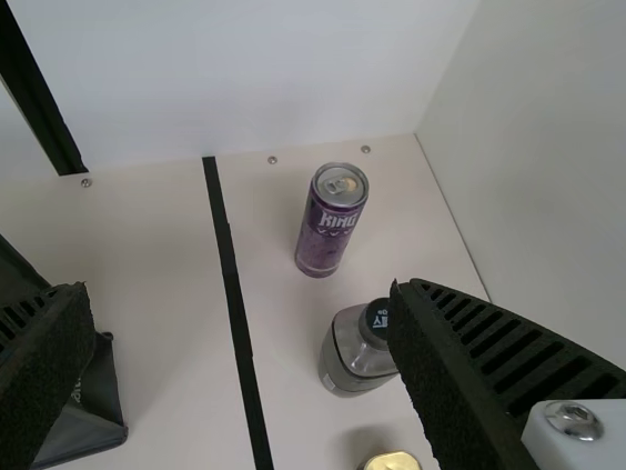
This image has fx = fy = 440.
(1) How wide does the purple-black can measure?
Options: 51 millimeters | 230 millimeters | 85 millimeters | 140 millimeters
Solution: 51 millimeters
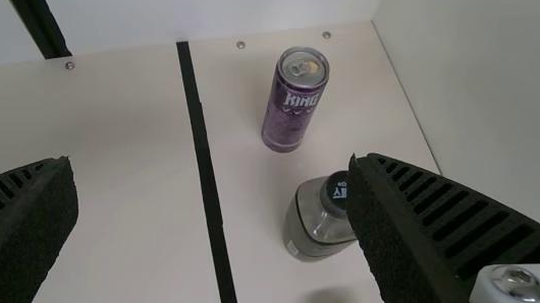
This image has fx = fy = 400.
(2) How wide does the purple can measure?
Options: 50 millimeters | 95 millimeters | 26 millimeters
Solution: 50 millimeters
